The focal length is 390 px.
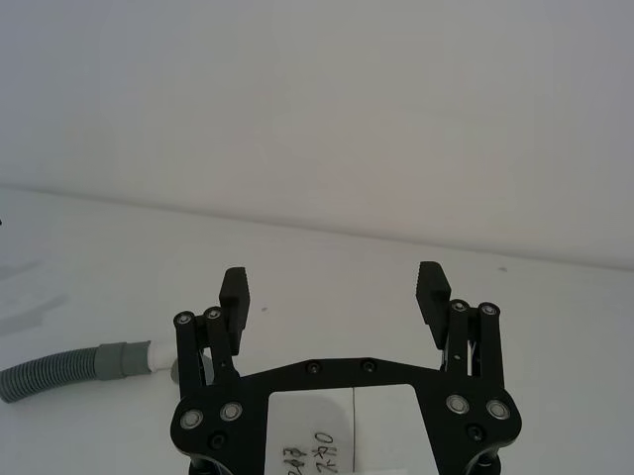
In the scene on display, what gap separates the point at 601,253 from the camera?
44.1 cm

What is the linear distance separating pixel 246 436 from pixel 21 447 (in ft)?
0.842

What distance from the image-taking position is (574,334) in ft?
1.187

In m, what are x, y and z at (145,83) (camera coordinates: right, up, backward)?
(-0.191, 0.170, -0.425)

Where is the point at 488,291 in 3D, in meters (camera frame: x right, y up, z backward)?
(0.178, -0.057, -0.407)

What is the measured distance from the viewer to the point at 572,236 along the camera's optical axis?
43.5cm

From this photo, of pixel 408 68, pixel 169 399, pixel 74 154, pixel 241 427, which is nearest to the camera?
pixel 241 427

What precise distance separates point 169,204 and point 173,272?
12.8cm

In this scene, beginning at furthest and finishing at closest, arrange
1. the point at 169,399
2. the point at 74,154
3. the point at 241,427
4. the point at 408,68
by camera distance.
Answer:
the point at 74,154 > the point at 408,68 > the point at 169,399 > the point at 241,427

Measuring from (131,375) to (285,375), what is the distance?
236 mm

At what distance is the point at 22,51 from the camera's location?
42.2 cm

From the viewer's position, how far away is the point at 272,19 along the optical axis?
1.202 feet

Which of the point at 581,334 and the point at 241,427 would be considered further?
the point at 581,334

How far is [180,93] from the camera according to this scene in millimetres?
425

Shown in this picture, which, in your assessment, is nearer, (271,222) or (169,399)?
(169,399)

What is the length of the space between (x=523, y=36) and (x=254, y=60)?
252 mm

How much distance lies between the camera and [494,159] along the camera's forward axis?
40.3cm

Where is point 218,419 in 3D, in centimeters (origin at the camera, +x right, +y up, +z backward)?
(-2.7, -4.8, -10.3)

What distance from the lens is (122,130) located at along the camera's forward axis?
0.461 metres

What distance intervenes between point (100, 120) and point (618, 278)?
624mm

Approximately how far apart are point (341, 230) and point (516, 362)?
0.234 metres

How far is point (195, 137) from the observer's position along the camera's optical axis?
45.2 cm

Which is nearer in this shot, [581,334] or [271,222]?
[581,334]
